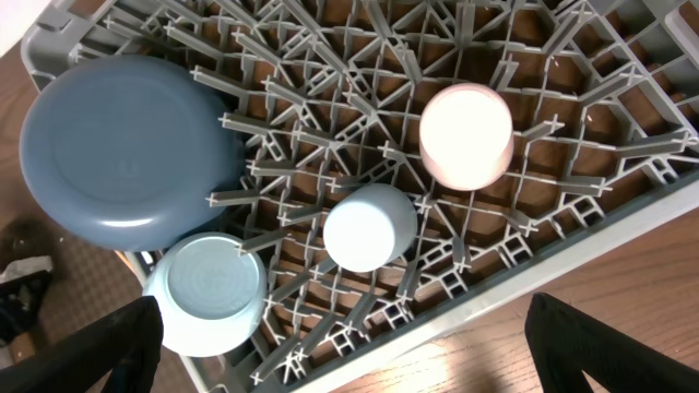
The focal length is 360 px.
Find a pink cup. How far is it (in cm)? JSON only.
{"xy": [466, 138], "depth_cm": 22.9}
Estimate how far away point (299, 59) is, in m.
0.379
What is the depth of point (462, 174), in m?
0.237
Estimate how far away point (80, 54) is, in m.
0.417
